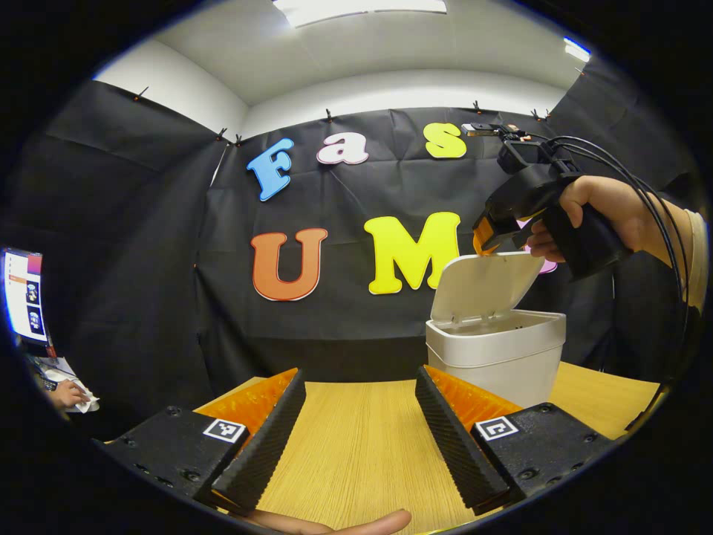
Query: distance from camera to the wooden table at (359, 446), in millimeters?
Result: The depth is 333mm.
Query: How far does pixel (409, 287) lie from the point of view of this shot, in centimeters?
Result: 75.1cm from the camera.
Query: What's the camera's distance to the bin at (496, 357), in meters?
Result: 0.209m or so.
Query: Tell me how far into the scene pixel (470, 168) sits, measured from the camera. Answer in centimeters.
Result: Somewhere near 79.9cm.
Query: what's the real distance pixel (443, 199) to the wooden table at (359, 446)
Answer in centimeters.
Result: Straight line: 87.5cm.
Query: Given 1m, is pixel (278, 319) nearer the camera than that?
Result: Yes
